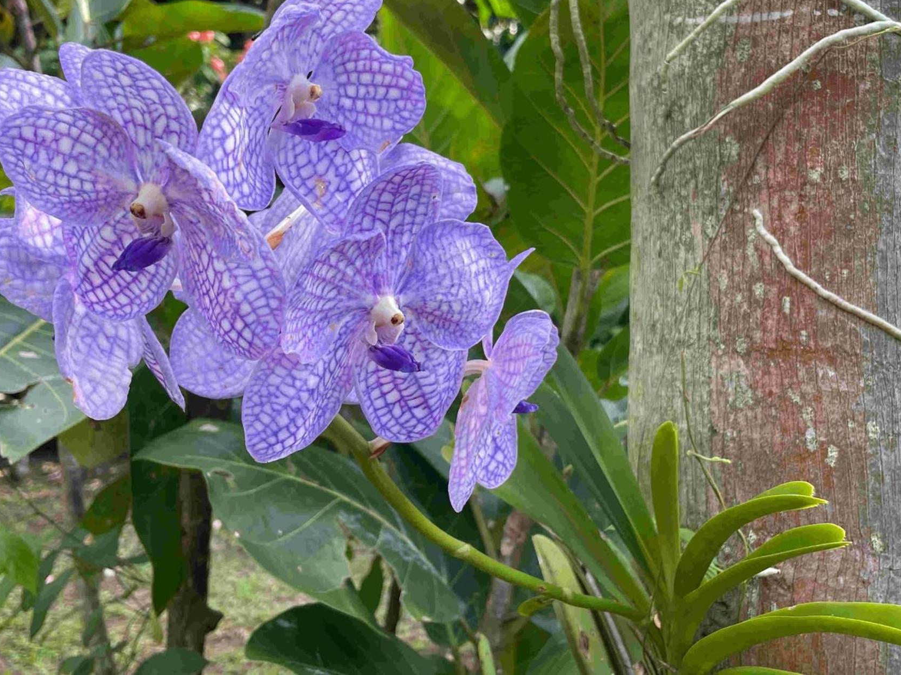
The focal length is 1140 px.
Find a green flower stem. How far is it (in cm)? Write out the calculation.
Position in the image: (456, 544)
Opposite edges: (324, 434), (640, 621)
Span in the image = √((640 - 324)² + (621 - 434)²) = 367 px
True span ≈ 17.9 cm
Distance = focal length × true span / span in the image = 1140 × 17.9 / 367 = 55.6 cm
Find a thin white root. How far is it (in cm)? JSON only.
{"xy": [831, 295], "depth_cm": 66.4}
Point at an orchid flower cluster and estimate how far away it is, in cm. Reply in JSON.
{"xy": [275, 263], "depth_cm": 46.2}
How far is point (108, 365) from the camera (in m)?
0.524
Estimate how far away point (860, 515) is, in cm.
66.1
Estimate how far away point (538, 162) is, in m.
0.964
